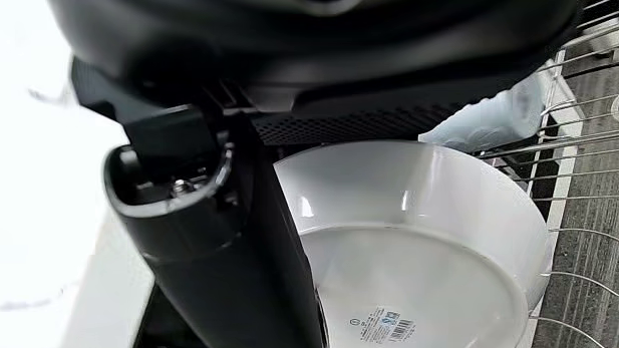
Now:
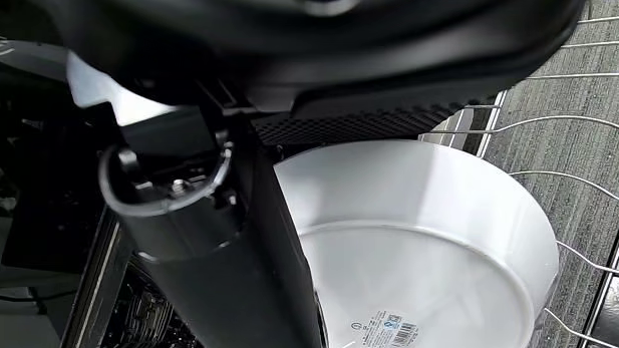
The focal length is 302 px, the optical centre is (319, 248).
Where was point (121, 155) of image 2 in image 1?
on the gripper
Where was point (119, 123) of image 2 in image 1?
on the gripper
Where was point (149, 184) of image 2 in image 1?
on the gripper
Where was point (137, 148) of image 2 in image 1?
on the gripper
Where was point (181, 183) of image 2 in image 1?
on the gripper
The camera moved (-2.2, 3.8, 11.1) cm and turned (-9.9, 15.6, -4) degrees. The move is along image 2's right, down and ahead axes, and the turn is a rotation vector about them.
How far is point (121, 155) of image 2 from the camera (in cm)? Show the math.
Match in image 1: it moves with the camera, so can't triangulate
Depth by eye ≈ 5.3 cm
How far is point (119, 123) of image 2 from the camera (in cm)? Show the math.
Match in image 1: it moves with the camera, so can't triangulate
Depth by eye ≈ 5.1 cm
